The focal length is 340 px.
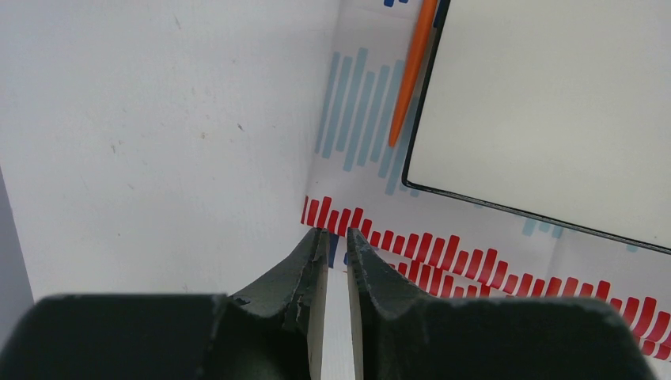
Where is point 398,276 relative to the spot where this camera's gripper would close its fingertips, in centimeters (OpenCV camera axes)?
(1.7, 0.3, -5.8)

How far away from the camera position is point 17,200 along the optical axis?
1.214 ft

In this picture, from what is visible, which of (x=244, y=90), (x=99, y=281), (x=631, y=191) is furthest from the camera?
(x=99, y=281)

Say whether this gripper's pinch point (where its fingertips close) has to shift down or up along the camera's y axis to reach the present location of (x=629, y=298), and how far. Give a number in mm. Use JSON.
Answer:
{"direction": "down", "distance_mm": 50}

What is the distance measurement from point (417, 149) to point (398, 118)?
0.02 metres

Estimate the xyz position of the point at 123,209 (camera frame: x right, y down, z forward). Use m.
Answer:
(-0.210, 0.015, 0.329)

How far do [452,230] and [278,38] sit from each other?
18.6cm

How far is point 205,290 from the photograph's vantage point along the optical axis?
322 mm

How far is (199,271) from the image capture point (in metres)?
0.32

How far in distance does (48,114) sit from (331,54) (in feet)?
0.96

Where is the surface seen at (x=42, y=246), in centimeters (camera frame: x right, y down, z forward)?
(-33.0, 5.8, 37.5)

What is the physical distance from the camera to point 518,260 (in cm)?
23.1

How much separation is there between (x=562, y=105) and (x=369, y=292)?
0.644ft

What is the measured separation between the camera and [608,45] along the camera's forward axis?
0.641ft

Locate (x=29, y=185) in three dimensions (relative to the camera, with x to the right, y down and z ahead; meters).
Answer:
(-0.329, -0.009, 0.359)

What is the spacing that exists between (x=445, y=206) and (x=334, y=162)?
0.270ft

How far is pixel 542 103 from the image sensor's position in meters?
0.21

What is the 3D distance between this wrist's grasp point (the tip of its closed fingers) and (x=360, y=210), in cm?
9.7

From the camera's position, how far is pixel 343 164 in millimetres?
243

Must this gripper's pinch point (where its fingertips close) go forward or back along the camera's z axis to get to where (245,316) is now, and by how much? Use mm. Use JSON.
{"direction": "back", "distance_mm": 108}

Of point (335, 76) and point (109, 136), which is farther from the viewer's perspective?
point (109, 136)

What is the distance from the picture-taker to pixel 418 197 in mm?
233

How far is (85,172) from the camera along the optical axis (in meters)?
0.33

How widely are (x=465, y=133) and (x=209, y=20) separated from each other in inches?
8.28

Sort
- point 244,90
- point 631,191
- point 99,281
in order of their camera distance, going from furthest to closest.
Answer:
point 99,281 > point 244,90 > point 631,191

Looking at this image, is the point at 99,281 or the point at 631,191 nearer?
the point at 631,191

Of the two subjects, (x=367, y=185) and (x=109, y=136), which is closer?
(x=367, y=185)
